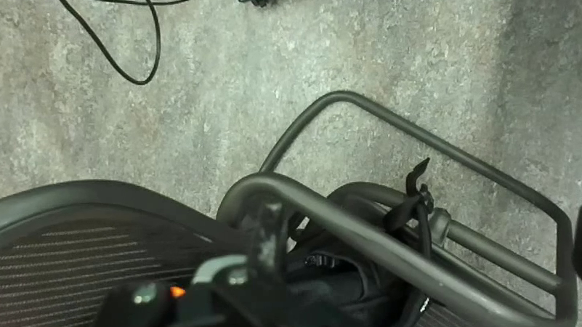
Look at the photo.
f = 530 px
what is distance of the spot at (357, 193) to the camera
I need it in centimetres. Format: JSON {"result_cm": 73.9}
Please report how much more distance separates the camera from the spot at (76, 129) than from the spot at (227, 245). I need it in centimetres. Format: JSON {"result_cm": 93.2}
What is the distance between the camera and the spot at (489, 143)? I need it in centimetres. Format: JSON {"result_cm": 113.9}
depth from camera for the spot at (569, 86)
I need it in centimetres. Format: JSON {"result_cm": 107.3}
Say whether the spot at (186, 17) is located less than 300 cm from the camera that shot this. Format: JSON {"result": true}
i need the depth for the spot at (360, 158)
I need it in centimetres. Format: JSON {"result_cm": 123.1}
